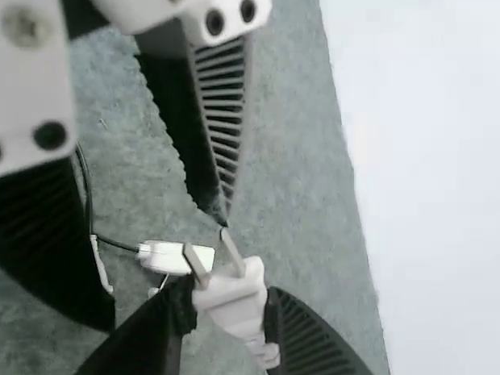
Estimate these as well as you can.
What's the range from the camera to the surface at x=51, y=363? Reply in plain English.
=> Its depth is about 19.5 centimeters.
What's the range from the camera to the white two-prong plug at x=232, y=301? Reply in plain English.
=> Its depth is about 10.8 centimeters.
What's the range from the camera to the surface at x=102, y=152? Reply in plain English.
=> Its depth is about 22.2 centimeters.
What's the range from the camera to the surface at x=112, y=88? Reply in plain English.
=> Its depth is about 23.0 centimeters.
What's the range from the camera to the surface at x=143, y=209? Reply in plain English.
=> Its depth is about 23.5 centimeters.
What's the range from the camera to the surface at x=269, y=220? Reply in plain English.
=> Its depth is about 30.0 centimeters.
